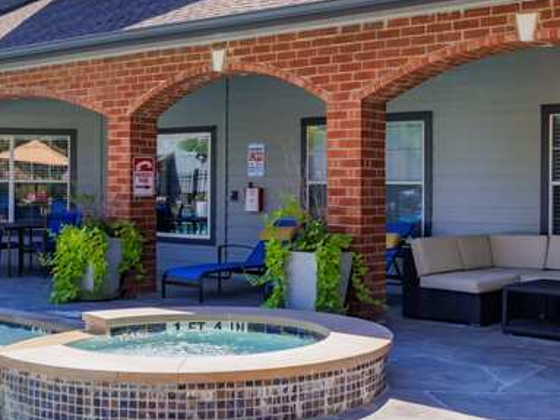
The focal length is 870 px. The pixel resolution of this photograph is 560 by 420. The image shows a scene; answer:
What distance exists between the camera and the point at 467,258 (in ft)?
28.2

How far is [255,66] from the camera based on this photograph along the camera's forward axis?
27.4 ft

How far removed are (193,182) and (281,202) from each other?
1.75 metres

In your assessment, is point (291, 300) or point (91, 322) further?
point (291, 300)

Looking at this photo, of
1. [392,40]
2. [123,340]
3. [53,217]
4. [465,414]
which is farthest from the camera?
[53,217]

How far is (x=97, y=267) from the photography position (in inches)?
364

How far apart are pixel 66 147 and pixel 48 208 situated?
1014 mm

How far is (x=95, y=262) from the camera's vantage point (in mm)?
9241

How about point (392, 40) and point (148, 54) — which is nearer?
point (392, 40)

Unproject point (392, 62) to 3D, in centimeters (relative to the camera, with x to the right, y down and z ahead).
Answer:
(97, -127, 740)

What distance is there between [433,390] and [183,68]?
4.84 metres

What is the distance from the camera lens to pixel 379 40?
7.49 meters

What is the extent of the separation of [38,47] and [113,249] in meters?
2.50

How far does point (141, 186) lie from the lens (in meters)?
9.75

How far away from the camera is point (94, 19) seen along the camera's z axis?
1088 cm

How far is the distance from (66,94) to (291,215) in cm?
376

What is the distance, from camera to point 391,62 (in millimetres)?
7407

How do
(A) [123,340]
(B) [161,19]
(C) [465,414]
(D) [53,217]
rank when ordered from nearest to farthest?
(C) [465,414]
(A) [123,340]
(B) [161,19]
(D) [53,217]

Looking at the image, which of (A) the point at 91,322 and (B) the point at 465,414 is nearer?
(B) the point at 465,414

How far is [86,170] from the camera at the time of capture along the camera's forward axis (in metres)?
13.6

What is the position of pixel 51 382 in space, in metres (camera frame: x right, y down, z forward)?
(-1.21, 0.92, 4.67)

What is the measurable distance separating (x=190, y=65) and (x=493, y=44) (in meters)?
3.37

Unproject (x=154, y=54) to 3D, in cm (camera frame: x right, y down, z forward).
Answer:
(-134, -165, 927)
